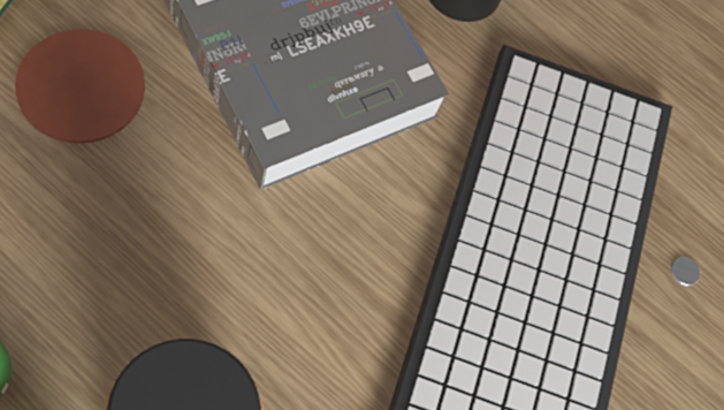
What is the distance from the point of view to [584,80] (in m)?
0.73

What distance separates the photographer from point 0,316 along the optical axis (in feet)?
2.00

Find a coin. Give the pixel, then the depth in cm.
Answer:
(685, 271), 70.0 cm

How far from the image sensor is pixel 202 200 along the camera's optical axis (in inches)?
26.03

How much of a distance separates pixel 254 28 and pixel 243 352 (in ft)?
0.71

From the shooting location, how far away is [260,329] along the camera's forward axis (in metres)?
0.64

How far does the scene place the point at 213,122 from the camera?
0.68 meters

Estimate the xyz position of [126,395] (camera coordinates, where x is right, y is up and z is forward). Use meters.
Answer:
(-0.110, -0.089, 0.468)

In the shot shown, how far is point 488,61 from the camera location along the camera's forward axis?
0.74 metres

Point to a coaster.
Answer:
(79, 85)

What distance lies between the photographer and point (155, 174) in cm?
66.3

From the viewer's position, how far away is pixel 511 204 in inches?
26.91

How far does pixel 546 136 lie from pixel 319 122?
0.537ft

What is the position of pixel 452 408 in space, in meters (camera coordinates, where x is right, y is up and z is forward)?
(0.055, -0.124, 0.621)

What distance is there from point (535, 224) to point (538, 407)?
0.12 meters

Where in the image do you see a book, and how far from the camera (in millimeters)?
(290, 33), 680 millimeters
